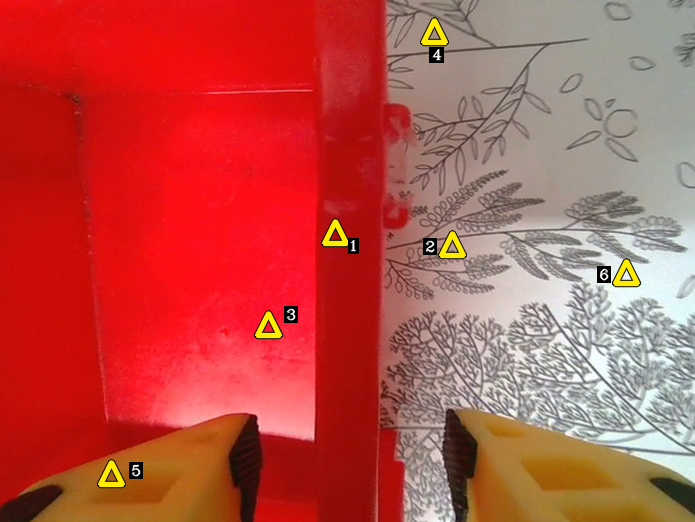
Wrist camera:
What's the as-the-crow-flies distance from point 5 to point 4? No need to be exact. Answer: 130 mm
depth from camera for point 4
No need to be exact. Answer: 129 mm
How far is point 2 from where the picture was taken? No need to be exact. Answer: 139 mm
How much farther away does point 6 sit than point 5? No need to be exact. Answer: 67 mm
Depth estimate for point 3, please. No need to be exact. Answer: 152 mm
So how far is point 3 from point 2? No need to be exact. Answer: 66 mm
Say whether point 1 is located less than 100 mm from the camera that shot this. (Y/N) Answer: Y
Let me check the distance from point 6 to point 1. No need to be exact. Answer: 108 mm
